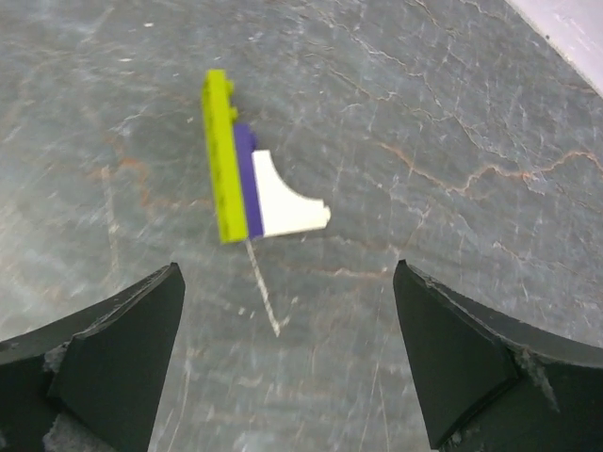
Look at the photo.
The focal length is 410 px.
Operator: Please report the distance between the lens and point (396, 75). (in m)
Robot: 0.303
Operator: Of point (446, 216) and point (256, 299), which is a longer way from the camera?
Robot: point (446, 216)
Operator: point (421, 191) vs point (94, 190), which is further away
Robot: point (421, 191)
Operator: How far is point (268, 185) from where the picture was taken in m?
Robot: 0.230
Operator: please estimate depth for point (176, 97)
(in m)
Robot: 0.247
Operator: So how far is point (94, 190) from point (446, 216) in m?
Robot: 0.239
